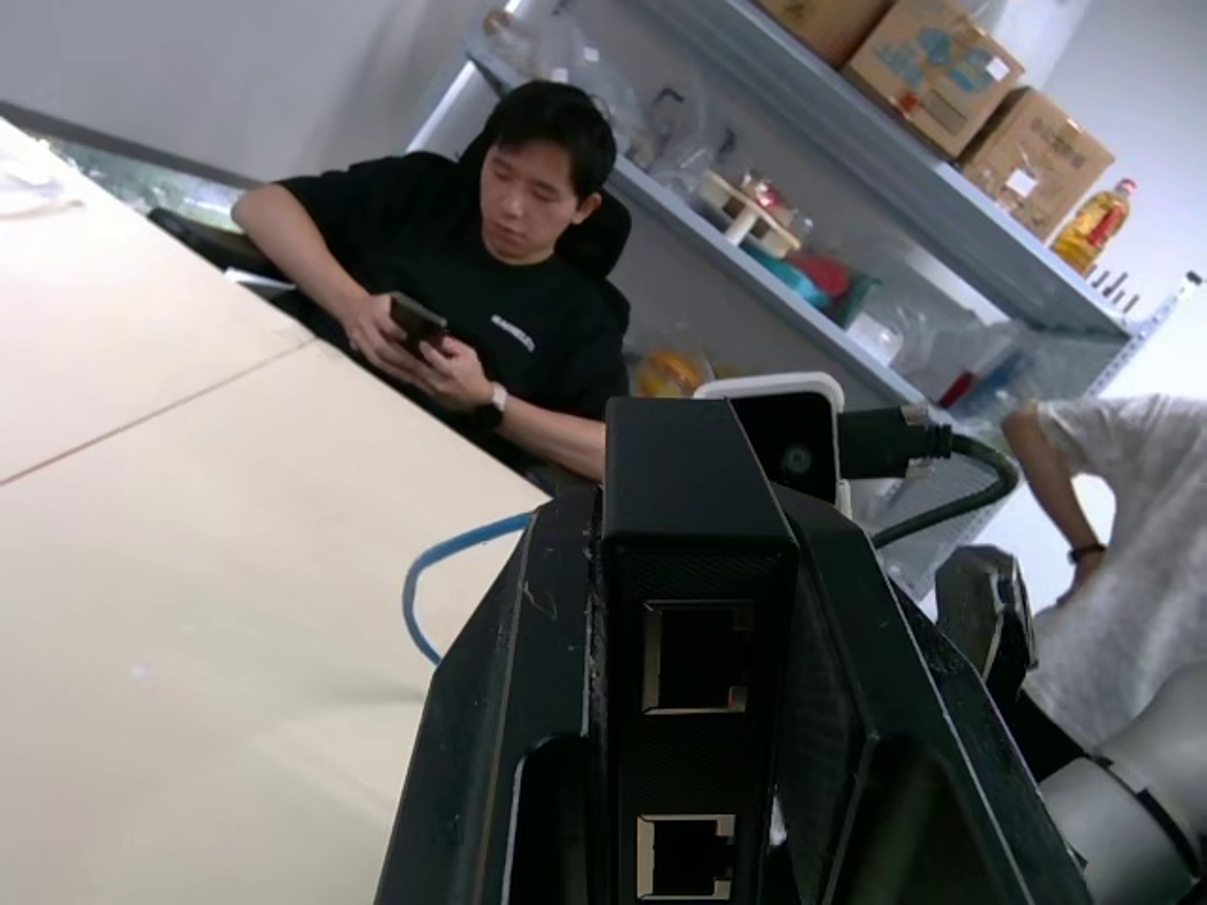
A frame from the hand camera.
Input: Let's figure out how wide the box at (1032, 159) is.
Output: roughly 24.0cm
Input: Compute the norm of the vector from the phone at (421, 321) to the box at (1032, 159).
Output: roughly 129.7cm
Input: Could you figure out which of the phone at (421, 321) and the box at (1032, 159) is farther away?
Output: the box
